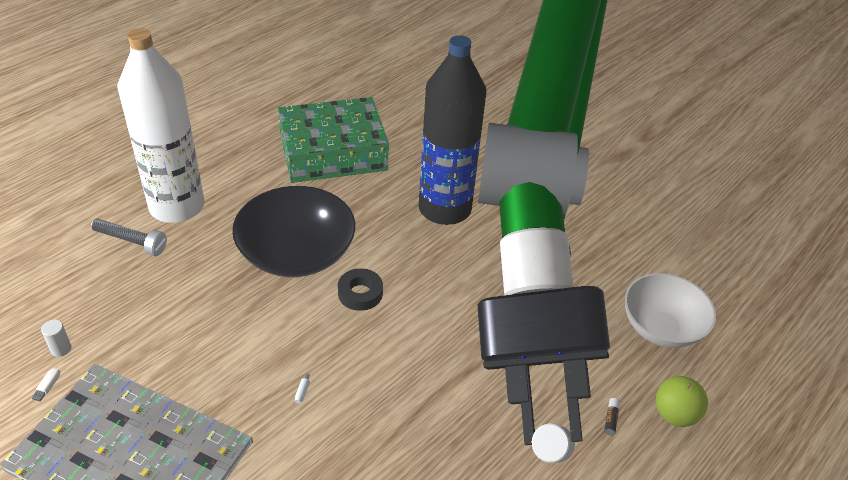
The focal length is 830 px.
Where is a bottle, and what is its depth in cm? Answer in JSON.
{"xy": [451, 136], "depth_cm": 121.1}
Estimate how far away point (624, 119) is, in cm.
156.1
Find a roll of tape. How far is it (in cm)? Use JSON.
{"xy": [360, 298], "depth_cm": 119.5}
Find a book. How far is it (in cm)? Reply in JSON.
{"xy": [125, 437], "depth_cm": 102.7}
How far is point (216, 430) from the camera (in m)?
1.040
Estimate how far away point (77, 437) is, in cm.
102.3
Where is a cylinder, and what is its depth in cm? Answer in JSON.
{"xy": [552, 443], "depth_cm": 73.1}
